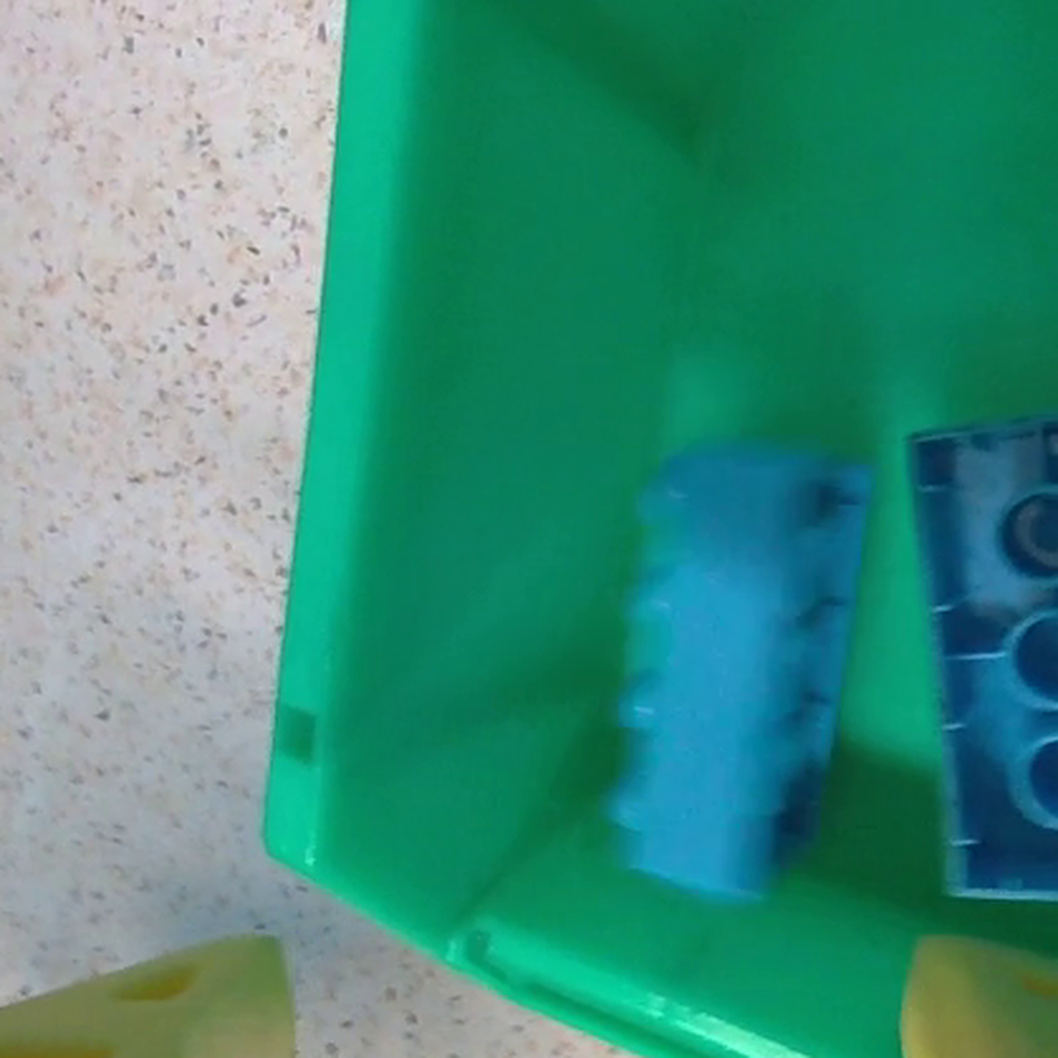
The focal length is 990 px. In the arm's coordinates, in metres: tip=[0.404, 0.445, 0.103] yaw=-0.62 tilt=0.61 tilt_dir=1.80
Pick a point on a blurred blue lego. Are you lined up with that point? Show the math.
Blurred blue lego: pixel (731, 667)
Going straight down, the gripper lands at: (775, 832)
Offset right in the image: about -0.005 m
Offset up in the image: about 0.024 m
Image right, in the arm's axes = (cos(yaw), sin(yaw)) = (cos(-0.62), sin(-0.62)) = (0.814, -0.581)
Image up, in the arm's axes = (-sin(yaw), cos(yaw)) = (0.581, 0.814)
Move = offset right * image right + offset up * image up = -0.005 * (0.814, -0.581) + 0.024 * (0.581, 0.814) = (0.010, 0.022) m
Goal = tip + move = (0.404, 0.445) + (0.010, 0.022) = (0.414, 0.467) m
Distance to move = sqrt(0.010^2 + 0.022^2) = 0.024 m
Lined up (within 0.02 m)? 0.024 >= 0.02, so no
